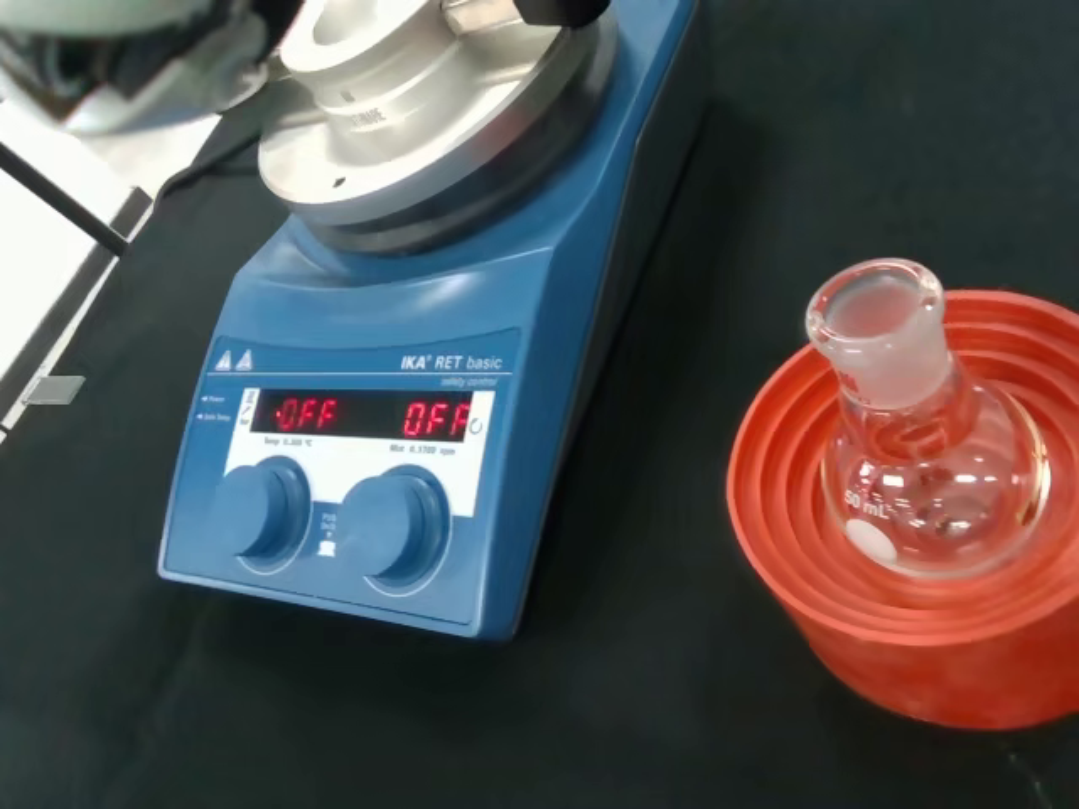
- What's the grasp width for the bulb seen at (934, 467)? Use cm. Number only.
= 4
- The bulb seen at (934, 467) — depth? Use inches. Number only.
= 9
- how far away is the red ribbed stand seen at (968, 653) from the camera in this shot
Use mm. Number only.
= 213
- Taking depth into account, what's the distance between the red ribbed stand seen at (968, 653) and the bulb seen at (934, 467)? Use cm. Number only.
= 4
